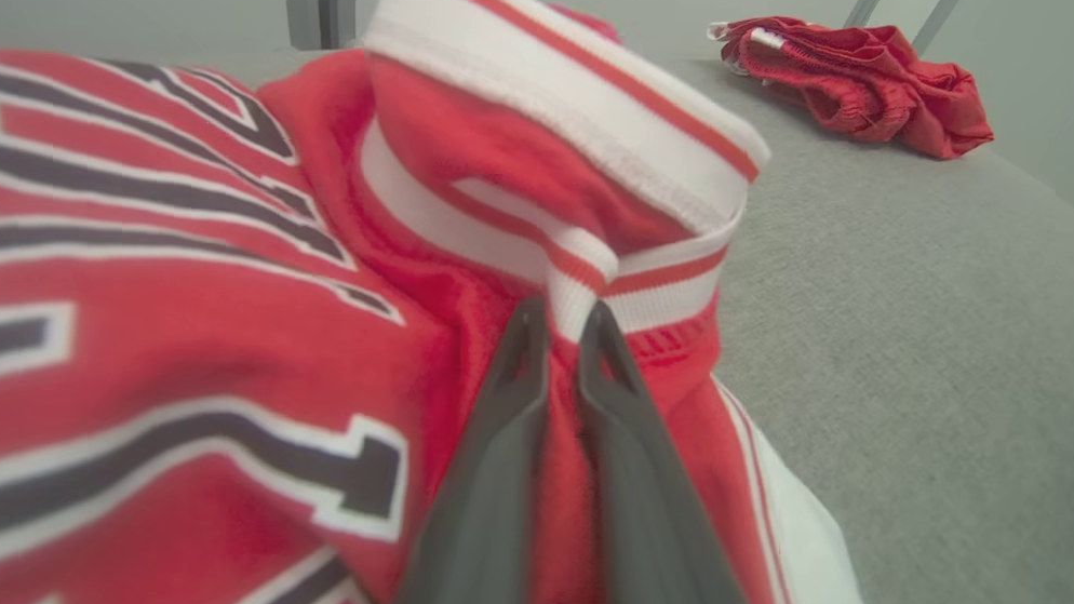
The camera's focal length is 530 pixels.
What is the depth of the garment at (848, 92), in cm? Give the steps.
Physical span ≈ 6.3 cm
Endpoints: (840, 132), (863, 28)
Span in the image = √((863 - 840)² + (132 - 28)²) = 107 px
Distance = focal length × physical span / span in the image = 530 × 6.3 / 107 = 31.2 cm
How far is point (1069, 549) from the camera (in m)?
0.163
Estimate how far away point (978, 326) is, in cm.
22.5
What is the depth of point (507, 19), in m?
0.083
